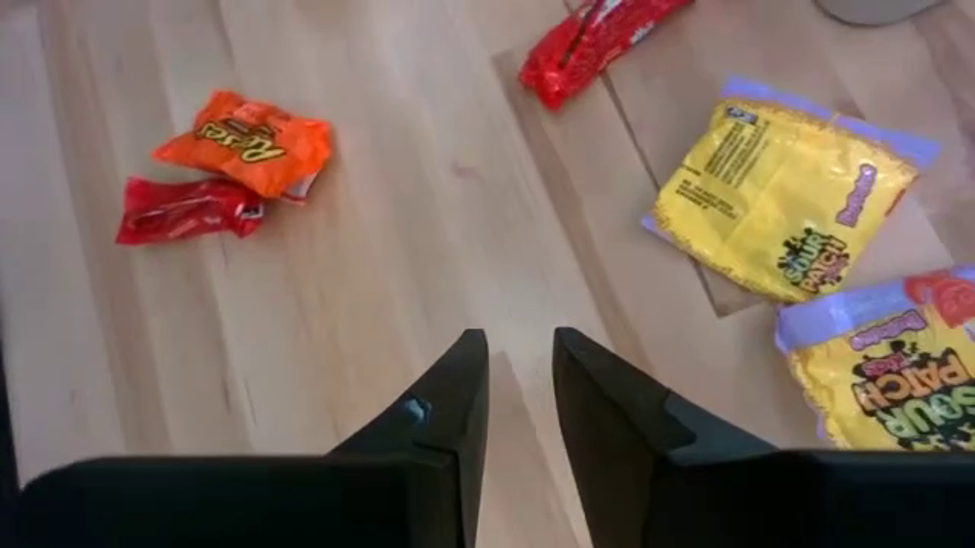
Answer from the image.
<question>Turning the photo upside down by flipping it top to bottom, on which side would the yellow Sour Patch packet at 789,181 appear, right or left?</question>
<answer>right</answer>
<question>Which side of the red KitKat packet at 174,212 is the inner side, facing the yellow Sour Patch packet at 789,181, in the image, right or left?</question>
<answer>right</answer>
